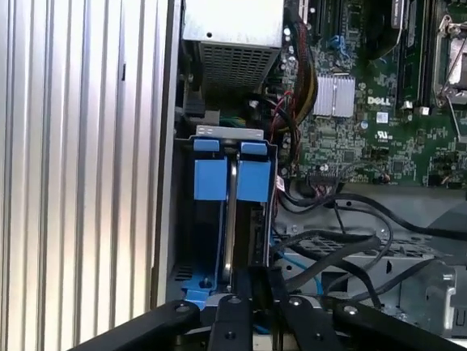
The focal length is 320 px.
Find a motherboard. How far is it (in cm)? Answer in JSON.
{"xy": [416, 81], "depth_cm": 32.9}
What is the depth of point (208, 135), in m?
0.209
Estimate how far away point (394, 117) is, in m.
0.357
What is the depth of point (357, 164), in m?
0.356
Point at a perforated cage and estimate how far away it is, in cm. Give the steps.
Pixel: (233, 67)
Edges: (204, 68), (269, 68)
Apparent span = 269 − 204 = 65 px
True span ≈ 5.0 cm
Distance = focal length × true span ÷ apparent span = 320 × 5.0 ÷ 65 = 24.6 cm
